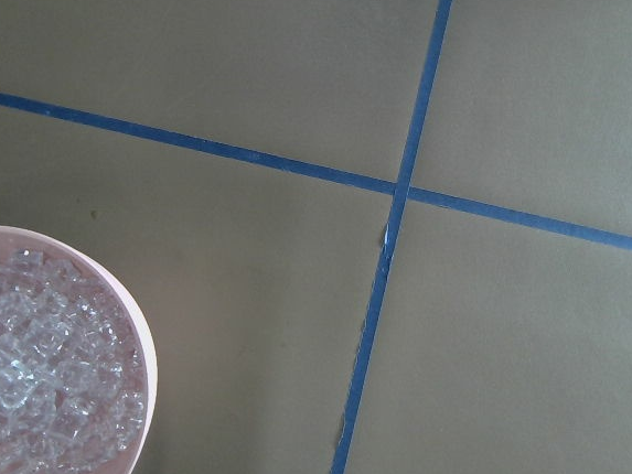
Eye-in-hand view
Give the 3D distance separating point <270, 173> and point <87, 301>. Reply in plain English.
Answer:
Taking depth into account, point <270, 173> and point <87, 301> are 16.4cm apart.
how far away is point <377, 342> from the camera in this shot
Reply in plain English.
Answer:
The depth of point <377, 342> is 39.9cm.
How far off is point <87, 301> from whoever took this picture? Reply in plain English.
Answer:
In camera coordinates, point <87, 301> has a depth of 36.6cm.
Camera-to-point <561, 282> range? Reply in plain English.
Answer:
Relative to the camera, point <561, 282> sits at a depth of 39.9cm.
